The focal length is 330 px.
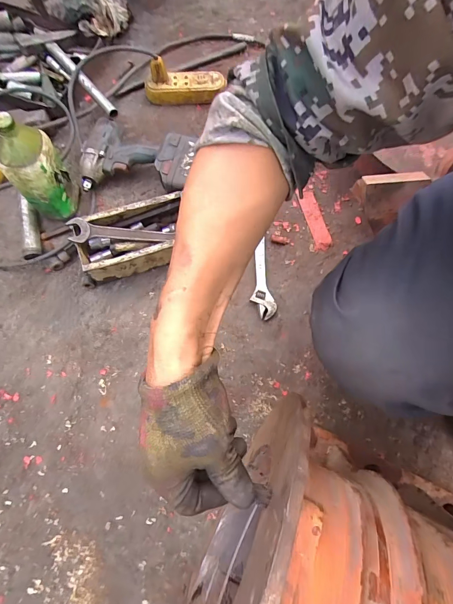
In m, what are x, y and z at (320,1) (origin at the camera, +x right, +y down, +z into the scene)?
(0.060, -0.191, 0.211)

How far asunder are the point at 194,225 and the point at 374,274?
6.46 inches

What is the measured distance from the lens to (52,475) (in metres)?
0.552

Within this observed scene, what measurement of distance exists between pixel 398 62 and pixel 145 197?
22.54 inches

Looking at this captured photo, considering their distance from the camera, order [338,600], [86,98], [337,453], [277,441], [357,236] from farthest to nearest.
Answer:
[86,98] → [357,236] → [337,453] → [277,441] → [338,600]

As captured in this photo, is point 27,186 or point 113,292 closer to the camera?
point 27,186

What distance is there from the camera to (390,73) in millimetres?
197

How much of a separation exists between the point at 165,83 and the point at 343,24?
0.637m

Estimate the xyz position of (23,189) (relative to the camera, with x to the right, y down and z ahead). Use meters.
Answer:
(-0.344, -0.191, 0.561)

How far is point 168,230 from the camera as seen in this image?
2.066ft

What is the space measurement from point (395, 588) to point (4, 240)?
0.786 metres

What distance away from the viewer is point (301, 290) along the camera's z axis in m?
0.638

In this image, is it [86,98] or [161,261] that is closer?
[161,261]

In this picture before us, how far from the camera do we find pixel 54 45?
705mm

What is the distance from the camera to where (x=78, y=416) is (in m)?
0.576

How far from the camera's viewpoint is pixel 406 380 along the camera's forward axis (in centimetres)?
26.9

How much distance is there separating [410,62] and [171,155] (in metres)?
0.515

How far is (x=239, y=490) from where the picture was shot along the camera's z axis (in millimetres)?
263

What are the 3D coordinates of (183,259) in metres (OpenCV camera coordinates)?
(-0.034, -0.033, 0.262)

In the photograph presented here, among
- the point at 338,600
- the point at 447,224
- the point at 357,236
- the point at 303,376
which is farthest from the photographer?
the point at 357,236

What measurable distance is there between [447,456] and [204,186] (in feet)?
1.973

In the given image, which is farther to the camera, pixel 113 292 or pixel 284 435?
pixel 113 292

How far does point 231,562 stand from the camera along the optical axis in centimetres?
46.7
